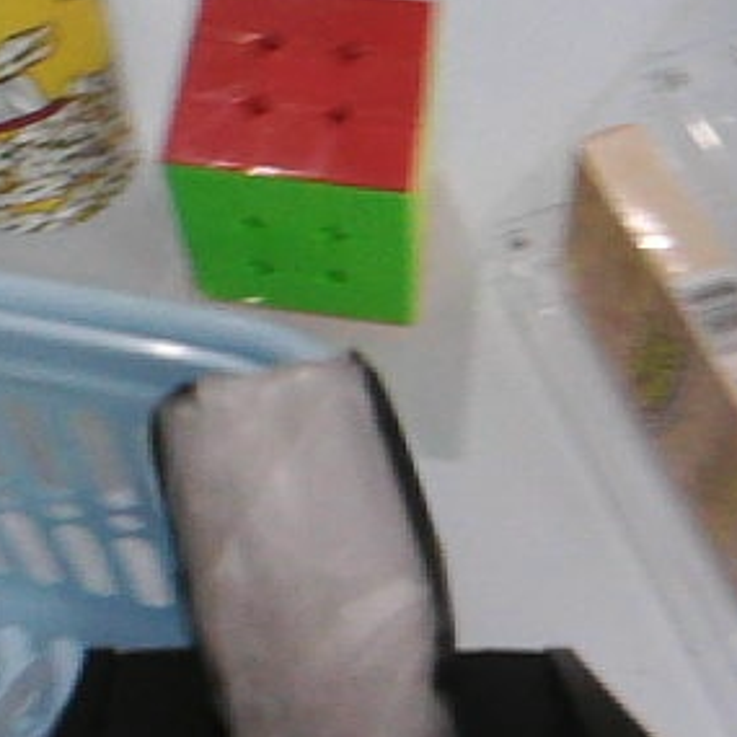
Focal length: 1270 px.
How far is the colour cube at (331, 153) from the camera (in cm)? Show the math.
Actual span ≈ 8.9 cm
Edge pixels: (168, 139), (425, 162)
Span in the image = sqrt((425 - 168)^2 + (162 - 139)^2) = 258 px
Depth = focal length * actual span / span in the image = 1270 * 8.9 / 258 = 43.8 cm
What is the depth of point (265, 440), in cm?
11.2
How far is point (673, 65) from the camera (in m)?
0.56
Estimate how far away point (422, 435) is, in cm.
48.7
